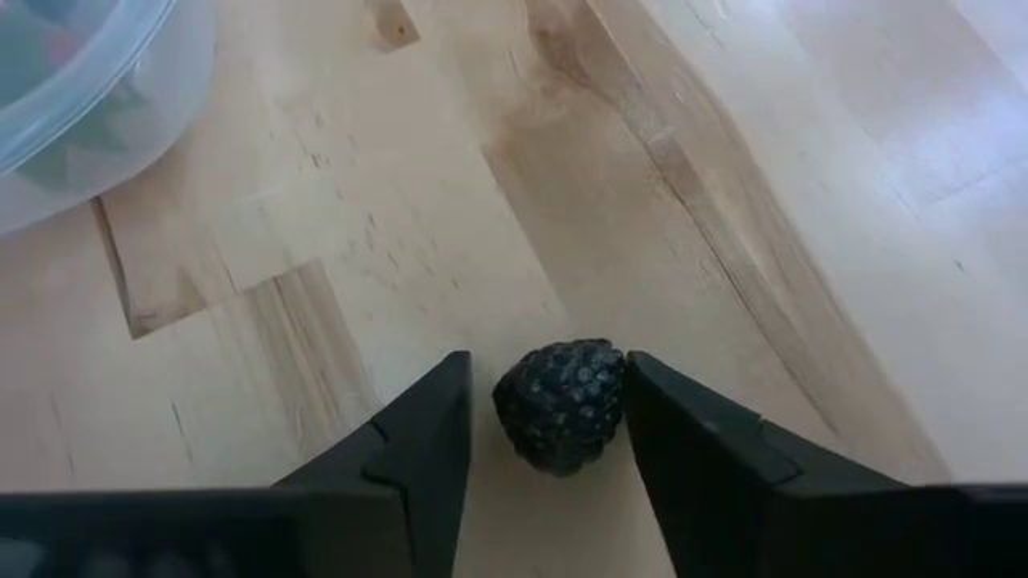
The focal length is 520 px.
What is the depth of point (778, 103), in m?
0.13
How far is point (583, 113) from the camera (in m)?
0.13
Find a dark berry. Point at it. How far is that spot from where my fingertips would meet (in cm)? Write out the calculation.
Where the fingertips would meet: at (561, 377), depth ≈ 10.9 cm
Dark berry: at (559, 403), depth ≈ 9.8 cm
Forward = object depth - fingertip depth = 9.8 - 10.9 = -1.1 cm
Right of the fingertips ≈ -0.1 cm
Down from the fingertips ≈ 0.3 cm
Distance = √(forward² + right² + down²) = √((-1.1)² + (-0.1)² + 0.3²) = 1.1 cm
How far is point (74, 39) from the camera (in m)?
0.08
